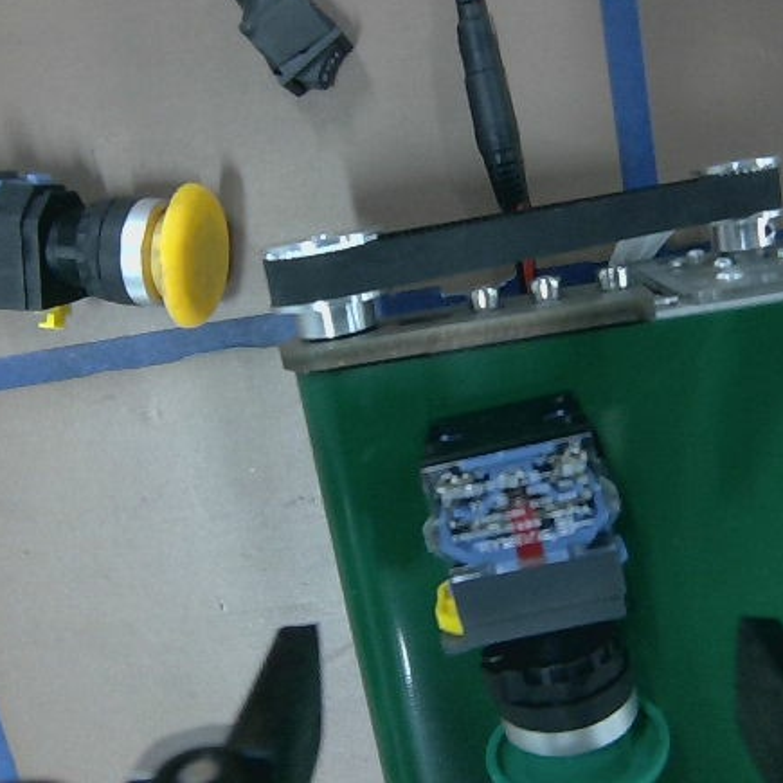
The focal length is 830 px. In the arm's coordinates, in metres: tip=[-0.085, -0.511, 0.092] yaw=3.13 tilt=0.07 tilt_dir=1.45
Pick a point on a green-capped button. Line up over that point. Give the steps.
Green-capped button: at (526, 576)
Spot straight below the gripper: (520, 625)
Gap right in the picture ≈ 0.002 m
Gap up in the picture ≈ 0.011 m
Picture right, in the arm's axes = (cos(yaw), sin(yaw)) = (cos(3.13), sin(3.13)) = (-1.000, 0.012)
Picture up, in the arm's axes = (-sin(yaw), cos(yaw)) = (-0.012, -1.000)
Move = gap right × picture right + gap up × picture up = 0.002 × (-1.000, 0.012) + 0.011 × (-0.012, -1.000) = (-0.002, -0.011) m
New position = tip + move = (-0.085, -0.511) + (-0.002, -0.011) = (-0.087, -0.522) m
Length of the move = √((-0.002)² + (-0.011)²) = 0.011 m
Already lined up (within 0.02 m)? 0.011 < 0.02, so yes
